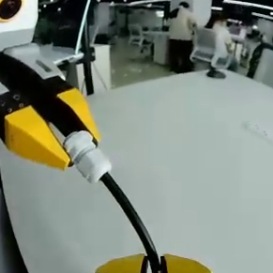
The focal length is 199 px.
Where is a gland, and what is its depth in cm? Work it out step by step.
Position in the image: (82, 154)
Endpoints: (73, 165), (98, 148)
Size in the image = √((98 − 73)² + (165 − 148)²) = 30 px
Physical size ≈ 1.8 cm
Depth = focal length × physical size ÷ size in the image = 199 × 1.8 ÷ 30 = 11.9 cm
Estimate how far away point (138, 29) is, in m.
4.014
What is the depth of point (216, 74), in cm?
86.3
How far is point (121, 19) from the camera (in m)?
4.395
